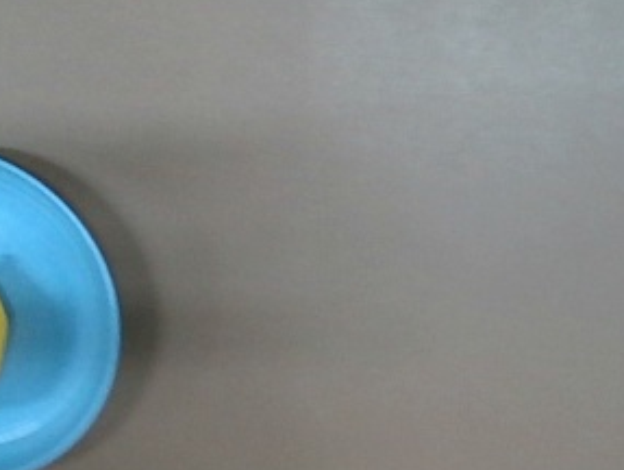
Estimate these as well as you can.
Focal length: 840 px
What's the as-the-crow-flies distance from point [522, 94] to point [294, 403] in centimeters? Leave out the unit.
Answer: 22.1
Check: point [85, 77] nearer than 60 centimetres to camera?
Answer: Yes
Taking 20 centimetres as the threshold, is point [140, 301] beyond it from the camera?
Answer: Yes
